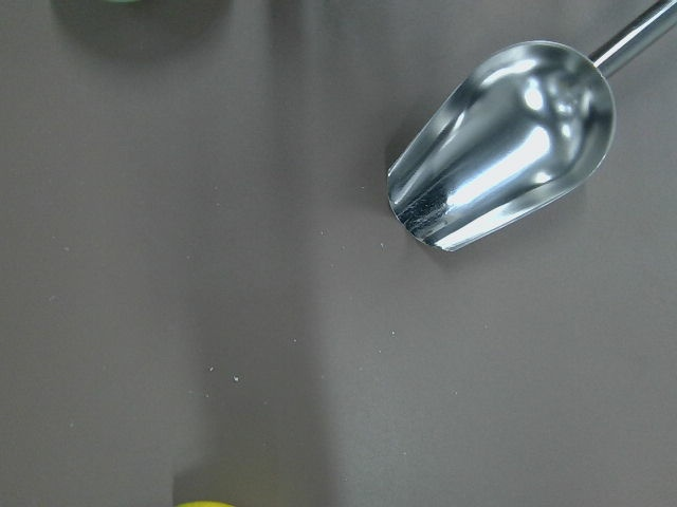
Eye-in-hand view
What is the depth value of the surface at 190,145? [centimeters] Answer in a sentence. Along the camera's viewing axis, the surface at 190,145 is 35.3cm out.
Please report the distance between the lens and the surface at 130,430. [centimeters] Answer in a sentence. In this image, the depth of the surface at 130,430 is roughly 35.9cm.
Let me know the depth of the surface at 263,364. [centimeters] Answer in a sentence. The range from the camera to the surface at 263,364 is 35.4cm.
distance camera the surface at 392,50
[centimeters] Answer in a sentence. The surface at 392,50 appears at a camera distance of 34.5cm.
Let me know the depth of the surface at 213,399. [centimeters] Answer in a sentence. The estimated depth of the surface at 213,399 from the camera is 35.6cm.
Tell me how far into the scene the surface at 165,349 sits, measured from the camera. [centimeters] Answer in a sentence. The estimated depth of the surface at 165,349 from the camera is 35.7cm.
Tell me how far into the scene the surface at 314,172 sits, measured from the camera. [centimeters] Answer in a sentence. The camera sees the surface at 314,172 at a depth of 34.9cm.
